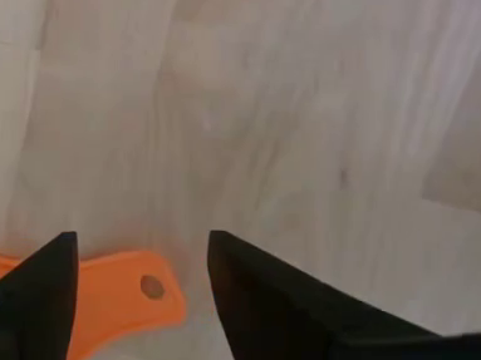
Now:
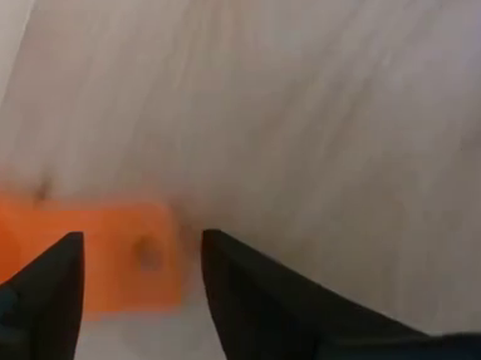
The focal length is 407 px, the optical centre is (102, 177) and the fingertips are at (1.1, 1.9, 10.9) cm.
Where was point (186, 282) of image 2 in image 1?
[186, 308]
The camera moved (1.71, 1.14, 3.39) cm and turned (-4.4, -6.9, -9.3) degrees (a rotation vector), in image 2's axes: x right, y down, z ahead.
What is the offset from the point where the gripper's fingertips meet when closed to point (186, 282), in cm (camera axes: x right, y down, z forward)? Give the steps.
Match in image 1: (186, 308)
Lens distortion: small
Corrected for the turn = (186, 308) rotated by (4.4, 6.9, 9.3) degrees = (216, 293)
Shift in x = 216 - 186 = 30 px
Pixels from centre = 216 - 102 = 114 px
Depth = (focal length * move right - pixels from centre * move ahead) / shift = (407 * 1.71 - 114 * 3.39) / 30 = (695.97 - 386.46) / 30 = 309.51 / 30 = 10.3 cm
Right of the camera = (x - centre x) * depth / focal length = (186 - 102) * 10.3 / 407 = 2.1 cm
Down from the camera = (y - centre y) * depth / focal length = (282 - 177) * 10.3 / 407 = 2.7 cm
From the fingertips = (right, down, depth) - fingertips = (2.1, 2.7, 10.3) - (1.1, 1.9, 10.9) = (1.0, 0.8, -0.6) cm
Between the fingers? yes
